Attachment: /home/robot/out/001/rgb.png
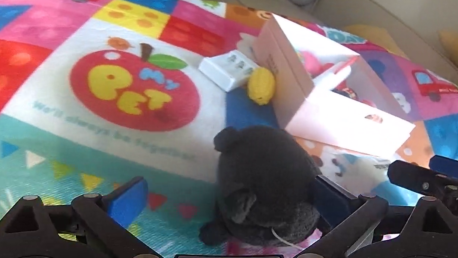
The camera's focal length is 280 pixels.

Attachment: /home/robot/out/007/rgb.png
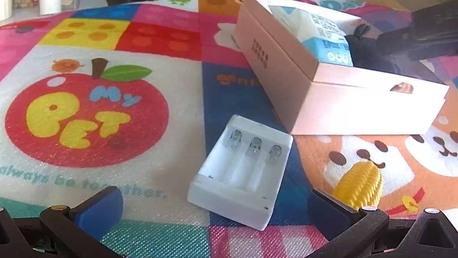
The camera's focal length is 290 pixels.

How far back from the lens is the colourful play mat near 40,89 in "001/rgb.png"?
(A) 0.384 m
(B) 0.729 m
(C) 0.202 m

(C)

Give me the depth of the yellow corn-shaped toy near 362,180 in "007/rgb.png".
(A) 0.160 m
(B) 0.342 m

(A)

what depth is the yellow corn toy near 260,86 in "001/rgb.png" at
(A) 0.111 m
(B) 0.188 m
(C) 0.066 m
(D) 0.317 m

(D)

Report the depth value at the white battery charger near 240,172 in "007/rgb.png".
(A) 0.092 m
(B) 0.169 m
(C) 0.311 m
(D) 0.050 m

(B)

